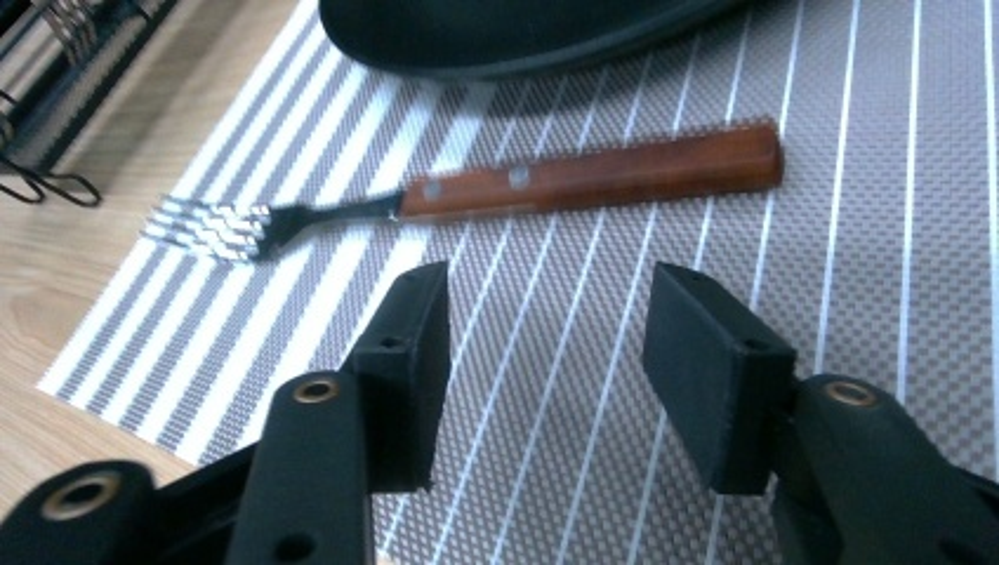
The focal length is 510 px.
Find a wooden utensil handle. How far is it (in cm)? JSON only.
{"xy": [726, 161], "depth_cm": 11.5}
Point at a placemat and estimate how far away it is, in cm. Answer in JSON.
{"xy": [854, 253], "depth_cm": 10.4}
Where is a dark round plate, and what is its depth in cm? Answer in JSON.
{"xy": [420, 38], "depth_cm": 18.5}
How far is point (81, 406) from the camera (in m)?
0.182
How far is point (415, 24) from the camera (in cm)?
19.4
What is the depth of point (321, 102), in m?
0.216
